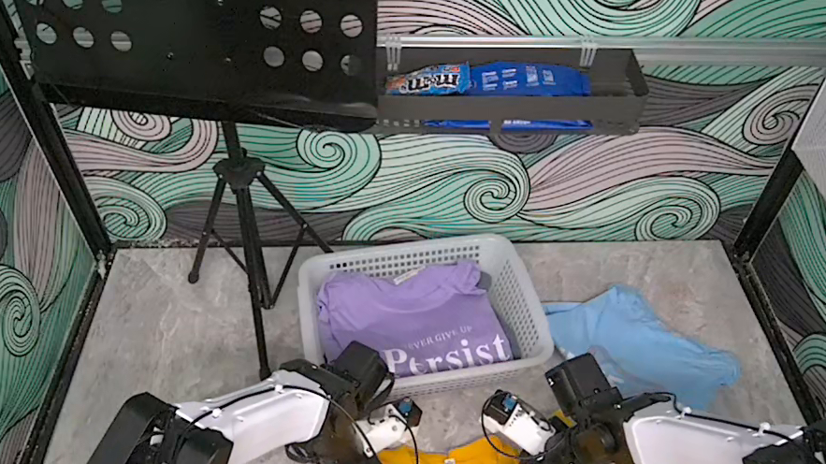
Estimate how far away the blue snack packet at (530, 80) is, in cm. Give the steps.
Edges: (470, 79), (590, 81)
Actual span: about 16.9 cm
Span in pixels = sqrt((590 - 470)^2 + (81 - 79)^2) = 120 px
Focal length: about 680 px
Distance = focal length * actual span / span in pixels = 680 * 16.9 / 120 = 95.8 cm
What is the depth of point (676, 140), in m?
1.123
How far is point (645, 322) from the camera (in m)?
1.110
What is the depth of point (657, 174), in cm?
117.2
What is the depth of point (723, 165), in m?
1.164
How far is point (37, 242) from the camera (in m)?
1.077
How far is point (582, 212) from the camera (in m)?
1.239
